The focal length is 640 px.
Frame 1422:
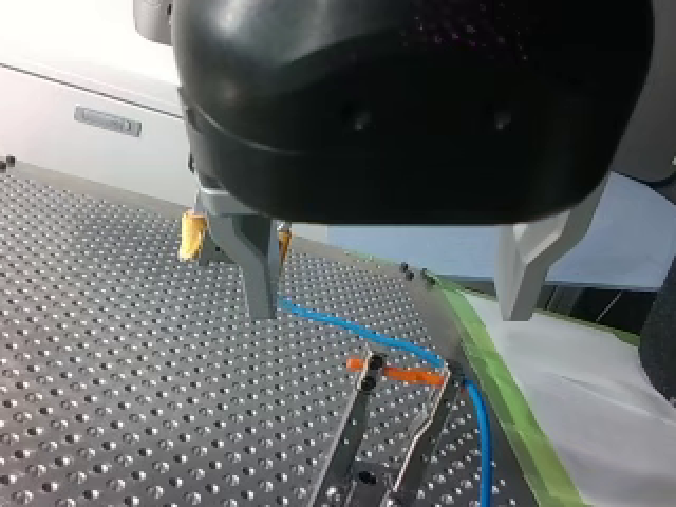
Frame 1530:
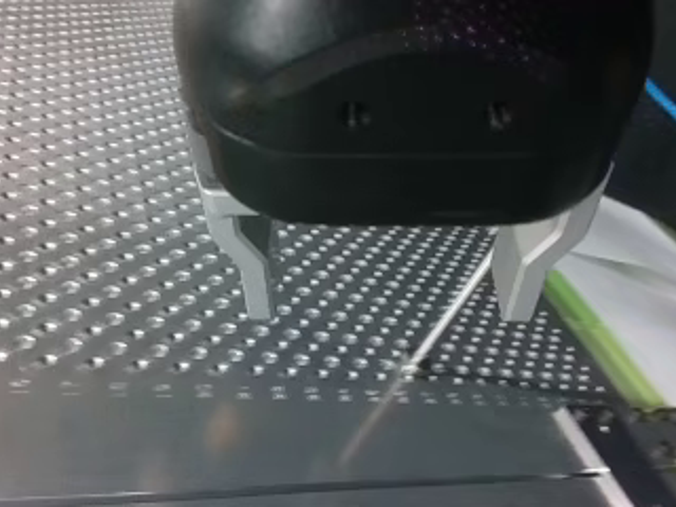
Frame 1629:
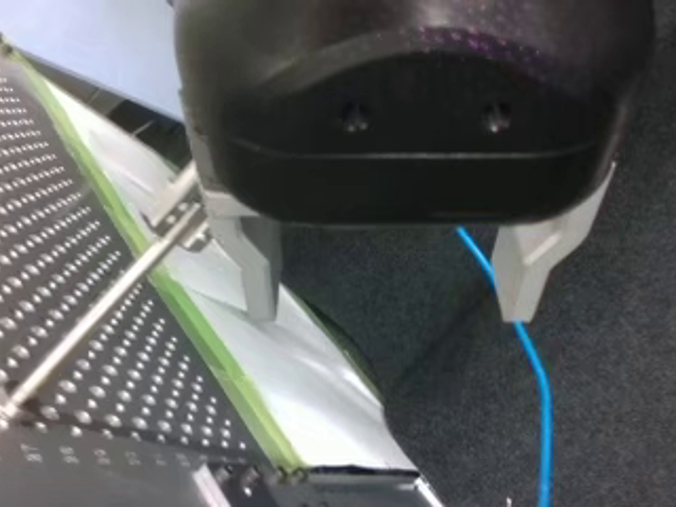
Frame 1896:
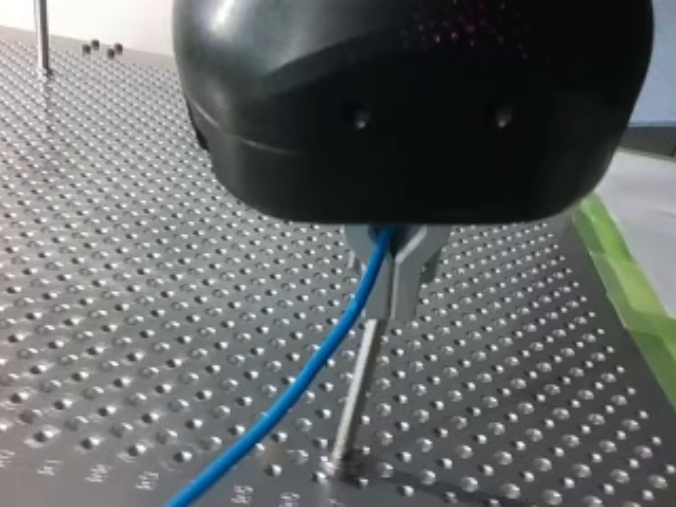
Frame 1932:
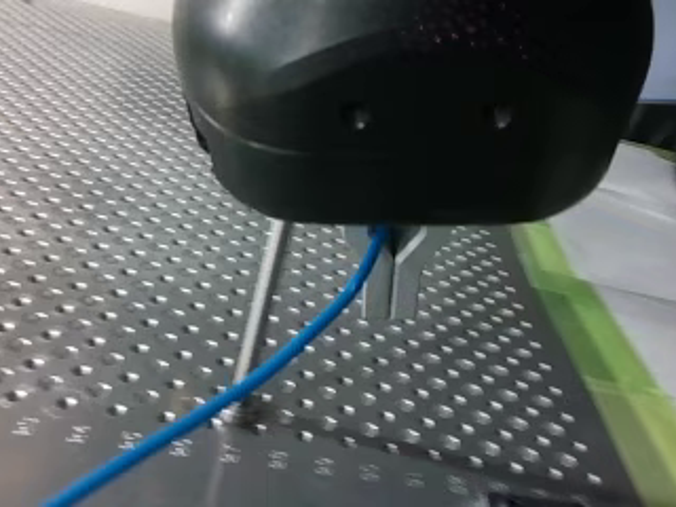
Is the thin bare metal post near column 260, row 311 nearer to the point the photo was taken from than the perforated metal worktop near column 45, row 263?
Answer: Yes.
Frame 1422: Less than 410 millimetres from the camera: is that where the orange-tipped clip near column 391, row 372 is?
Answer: Yes.
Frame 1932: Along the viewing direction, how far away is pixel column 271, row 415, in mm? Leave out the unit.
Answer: 286
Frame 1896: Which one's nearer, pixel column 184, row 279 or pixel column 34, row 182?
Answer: pixel column 184, row 279
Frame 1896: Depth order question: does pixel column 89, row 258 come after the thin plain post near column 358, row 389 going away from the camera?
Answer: Yes.
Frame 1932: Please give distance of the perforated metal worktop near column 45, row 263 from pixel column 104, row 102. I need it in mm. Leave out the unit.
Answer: 246
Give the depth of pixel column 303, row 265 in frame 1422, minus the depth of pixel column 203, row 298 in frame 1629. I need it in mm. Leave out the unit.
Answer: 142
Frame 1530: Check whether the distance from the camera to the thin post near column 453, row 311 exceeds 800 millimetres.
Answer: No.
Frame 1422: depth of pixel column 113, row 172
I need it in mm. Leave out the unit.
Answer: 1234
